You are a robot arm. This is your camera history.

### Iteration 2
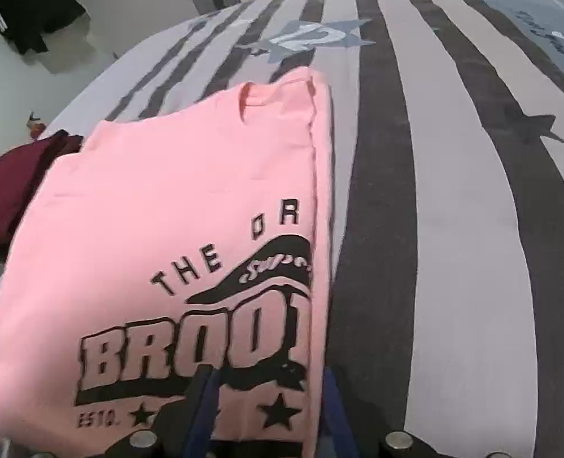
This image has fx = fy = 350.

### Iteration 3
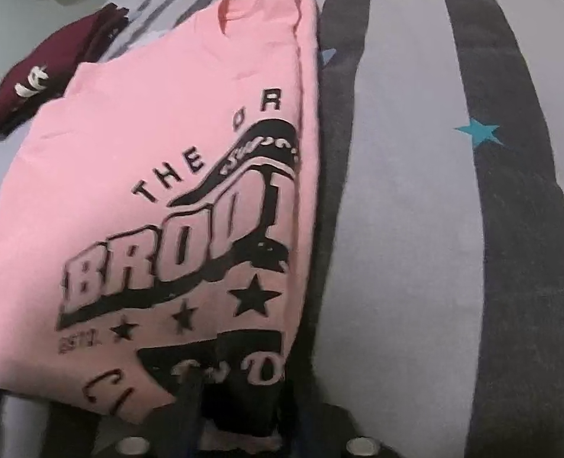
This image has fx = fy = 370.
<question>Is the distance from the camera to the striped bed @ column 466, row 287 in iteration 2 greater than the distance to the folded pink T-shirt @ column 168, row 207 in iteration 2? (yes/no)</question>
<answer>no</answer>
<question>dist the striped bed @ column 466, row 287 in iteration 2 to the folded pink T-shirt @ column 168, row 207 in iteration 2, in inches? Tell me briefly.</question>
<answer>Around 8.0 inches, point to point.</answer>
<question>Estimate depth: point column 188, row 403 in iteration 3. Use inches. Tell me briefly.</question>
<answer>Looks like 3.4 inches.</answer>
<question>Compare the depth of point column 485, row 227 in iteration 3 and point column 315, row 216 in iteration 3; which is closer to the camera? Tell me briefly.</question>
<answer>It looks like point column 485, row 227 in iteration 3 is nearer.</answer>
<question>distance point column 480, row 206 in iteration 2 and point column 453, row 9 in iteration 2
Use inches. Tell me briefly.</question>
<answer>Approximately 18.9 inches.</answer>
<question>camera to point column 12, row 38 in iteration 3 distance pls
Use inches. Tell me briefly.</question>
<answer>Close to 58.1 inches.</answer>
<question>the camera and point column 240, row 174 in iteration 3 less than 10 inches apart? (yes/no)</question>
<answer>yes</answer>
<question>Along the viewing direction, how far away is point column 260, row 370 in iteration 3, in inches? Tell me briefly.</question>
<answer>3.9 inches or so.</answer>
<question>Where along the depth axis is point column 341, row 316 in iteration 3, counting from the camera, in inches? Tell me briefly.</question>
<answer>I'd say 4.7 inches.</answer>
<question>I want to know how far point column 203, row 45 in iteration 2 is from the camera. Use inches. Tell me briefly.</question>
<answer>Point column 203, row 45 in iteration 2 sits about 23.1 inches away.</answer>
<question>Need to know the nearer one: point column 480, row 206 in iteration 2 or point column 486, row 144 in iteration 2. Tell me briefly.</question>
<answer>The closer one is point column 480, row 206 in iteration 2.</answer>
